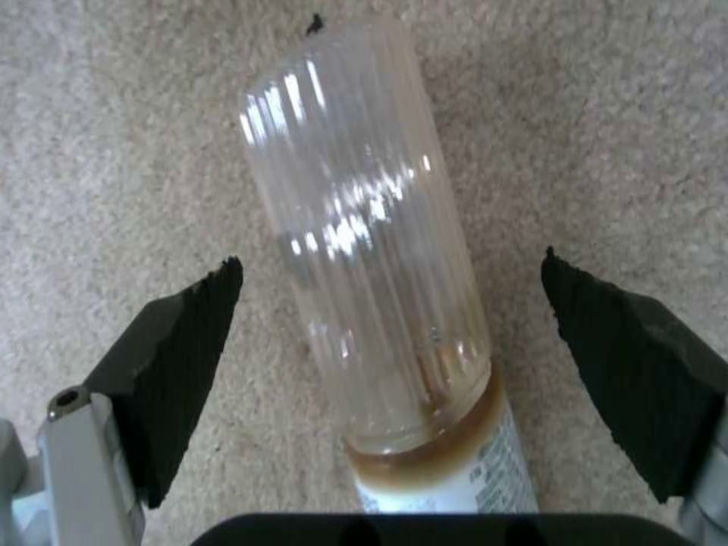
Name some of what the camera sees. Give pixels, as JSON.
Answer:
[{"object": "clear ribbed plastic bottle", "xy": [368, 251]}]

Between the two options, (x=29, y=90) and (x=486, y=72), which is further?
(x=29, y=90)

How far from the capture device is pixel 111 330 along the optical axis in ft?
0.580

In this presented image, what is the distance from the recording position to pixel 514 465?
107mm

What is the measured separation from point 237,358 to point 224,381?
1.2 centimetres

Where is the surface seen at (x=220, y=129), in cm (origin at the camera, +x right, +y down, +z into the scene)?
(-5.7, -4.3, 14.6)

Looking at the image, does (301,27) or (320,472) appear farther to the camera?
(320,472)

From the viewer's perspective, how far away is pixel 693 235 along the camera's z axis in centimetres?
11.8

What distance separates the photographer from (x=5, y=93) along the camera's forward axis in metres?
0.164

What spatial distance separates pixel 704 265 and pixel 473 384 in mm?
84

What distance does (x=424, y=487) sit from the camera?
98 millimetres

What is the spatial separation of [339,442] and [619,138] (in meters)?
0.133

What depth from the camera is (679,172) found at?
0.115 meters

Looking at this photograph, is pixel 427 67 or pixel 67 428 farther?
pixel 427 67

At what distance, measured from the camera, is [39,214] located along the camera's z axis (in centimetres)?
17.4

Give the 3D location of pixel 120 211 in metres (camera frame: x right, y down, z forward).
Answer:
(-0.109, -0.020, 0.164)

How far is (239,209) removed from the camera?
0.493ft
